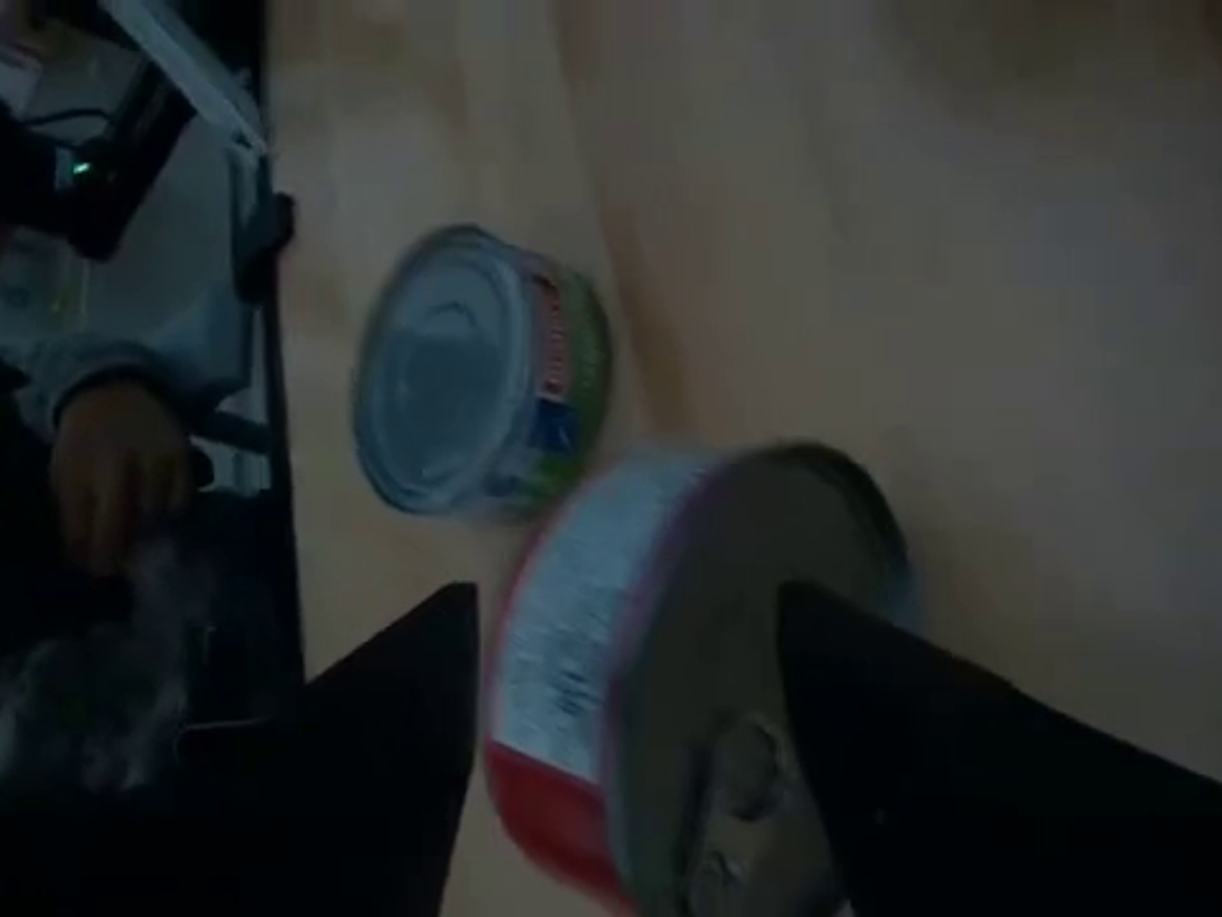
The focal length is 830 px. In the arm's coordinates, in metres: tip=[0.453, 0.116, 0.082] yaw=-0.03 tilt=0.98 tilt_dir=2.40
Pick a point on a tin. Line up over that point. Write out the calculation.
Tin: pixel (686, 640)
Where the gripper would land: (640, 605)
Offset right in the image ≈ 0.001 m
Offset up in the image ≈ -0.005 m
Image right, in the arm's axes = (cos(yaw), sin(yaw)) = (cos(-0.03), sin(-0.03)) = (1.000, -0.030)
Image up, in the arm's axes = (-sin(yaw), cos(yaw)) = (0.030, 1.000)
Move = offset right × image right + offset up × image up = 0.001 × (1.000, -0.030) + (-0.005) × (0.030, 1.000) = (0.001, -0.005) m
New position = tip + move = (0.453, 0.116) + (0.001, -0.005) = (0.454, 0.111) m
Distance to move = √(0.001² + (-0.005)²) = 0.005 m
Lined up to begin with (within 0.02 m)? 0.005 < 0.02, so yes
